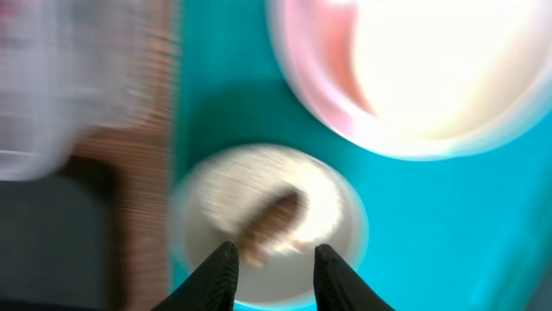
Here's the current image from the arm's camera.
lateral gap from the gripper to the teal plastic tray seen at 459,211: right: 15.3 cm
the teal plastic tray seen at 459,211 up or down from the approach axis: down
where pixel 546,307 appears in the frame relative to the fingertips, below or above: below
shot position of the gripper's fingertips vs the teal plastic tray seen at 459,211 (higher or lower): lower
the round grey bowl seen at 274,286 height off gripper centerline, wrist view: down: 10.9 cm
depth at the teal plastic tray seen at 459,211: 23.2 cm
